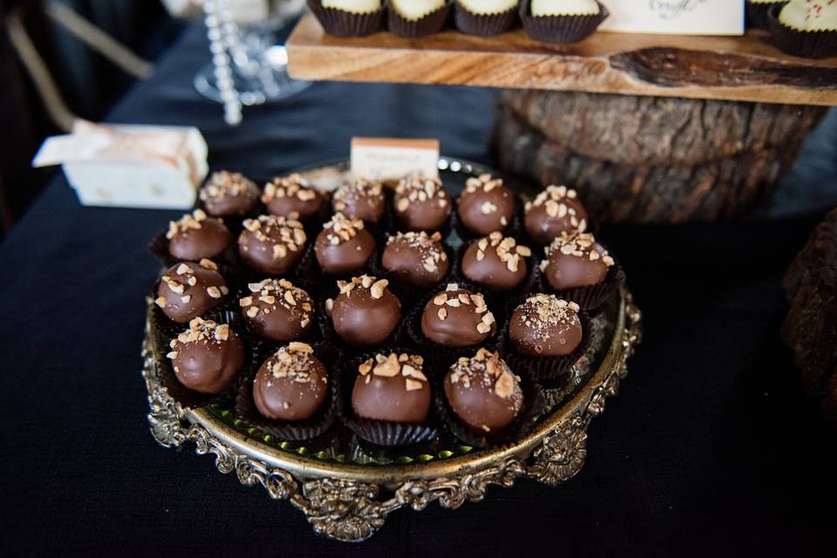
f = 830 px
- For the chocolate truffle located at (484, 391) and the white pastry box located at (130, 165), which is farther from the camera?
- The white pastry box
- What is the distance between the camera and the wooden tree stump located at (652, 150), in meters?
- 0.462 m
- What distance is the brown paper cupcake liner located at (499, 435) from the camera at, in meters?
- 0.337 m
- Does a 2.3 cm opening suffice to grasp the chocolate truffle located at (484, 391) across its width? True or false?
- False
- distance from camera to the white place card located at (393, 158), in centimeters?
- 45.3 cm
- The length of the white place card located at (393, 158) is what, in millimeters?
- 47 mm
